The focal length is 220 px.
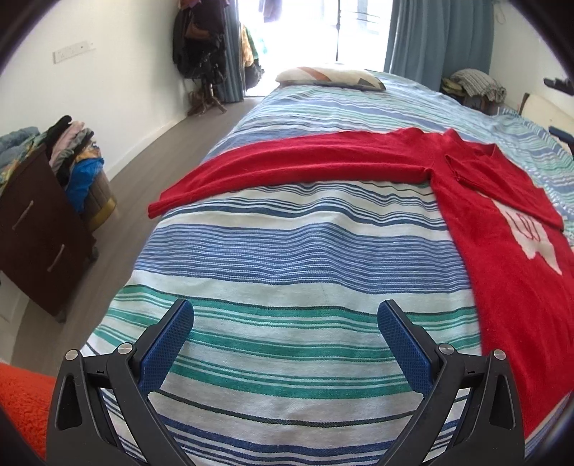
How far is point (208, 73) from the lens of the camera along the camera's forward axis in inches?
61.13

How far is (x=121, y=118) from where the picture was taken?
42.71 inches

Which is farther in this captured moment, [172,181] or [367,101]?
[172,181]

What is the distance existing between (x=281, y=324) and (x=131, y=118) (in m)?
1.808

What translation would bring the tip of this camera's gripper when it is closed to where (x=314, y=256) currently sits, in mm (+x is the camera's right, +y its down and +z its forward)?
(22, -22, 16)

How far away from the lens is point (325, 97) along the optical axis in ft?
1.501

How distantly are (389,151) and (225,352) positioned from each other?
0.281m

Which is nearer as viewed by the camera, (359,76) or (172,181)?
(359,76)

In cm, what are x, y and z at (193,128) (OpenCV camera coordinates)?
(-75.4, -92.4, 160.7)

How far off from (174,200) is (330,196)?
0.157 meters

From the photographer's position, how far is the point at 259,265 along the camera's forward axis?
143mm

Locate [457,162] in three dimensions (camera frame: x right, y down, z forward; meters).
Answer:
(0.263, -0.112, 0.241)

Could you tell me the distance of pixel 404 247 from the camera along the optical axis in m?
0.150

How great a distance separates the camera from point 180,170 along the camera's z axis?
1128mm

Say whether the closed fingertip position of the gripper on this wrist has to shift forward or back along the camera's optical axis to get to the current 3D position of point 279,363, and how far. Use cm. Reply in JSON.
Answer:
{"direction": "back", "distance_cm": 3.2}

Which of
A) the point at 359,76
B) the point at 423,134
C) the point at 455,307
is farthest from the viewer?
the point at 359,76

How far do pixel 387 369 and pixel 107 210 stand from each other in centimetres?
123.3

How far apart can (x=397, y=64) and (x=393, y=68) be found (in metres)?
0.070

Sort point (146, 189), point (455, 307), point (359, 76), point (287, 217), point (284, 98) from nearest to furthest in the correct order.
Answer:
1. point (455, 307)
2. point (287, 217)
3. point (284, 98)
4. point (359, 76)
5. point (146, 189)

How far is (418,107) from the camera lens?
505 millimetres

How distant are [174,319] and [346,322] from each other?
90mm

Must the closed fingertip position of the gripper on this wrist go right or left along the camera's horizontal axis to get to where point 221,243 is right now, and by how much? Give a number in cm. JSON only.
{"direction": "left", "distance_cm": 4.5}

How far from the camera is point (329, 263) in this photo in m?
0.143

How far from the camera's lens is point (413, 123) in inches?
14.57

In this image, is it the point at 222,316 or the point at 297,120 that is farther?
the point at 297,120

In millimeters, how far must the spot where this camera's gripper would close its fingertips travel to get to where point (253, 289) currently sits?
18

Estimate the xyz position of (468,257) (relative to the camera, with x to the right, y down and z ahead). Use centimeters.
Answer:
(15.6, 1.8, 13.5)
